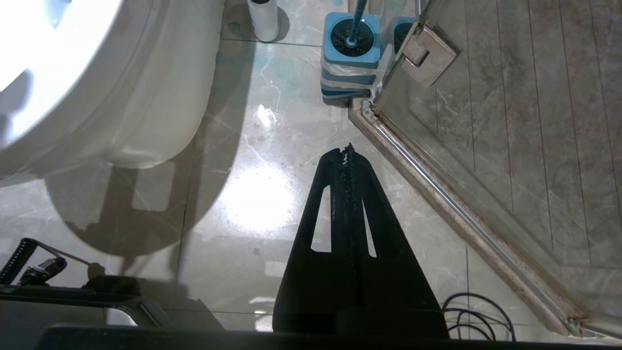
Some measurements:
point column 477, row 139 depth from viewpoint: 477 mm
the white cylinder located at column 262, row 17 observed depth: 659 mm
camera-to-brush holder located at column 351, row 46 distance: 503 mm
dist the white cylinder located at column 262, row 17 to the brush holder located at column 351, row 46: 263 mm
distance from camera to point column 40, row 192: 637 mm
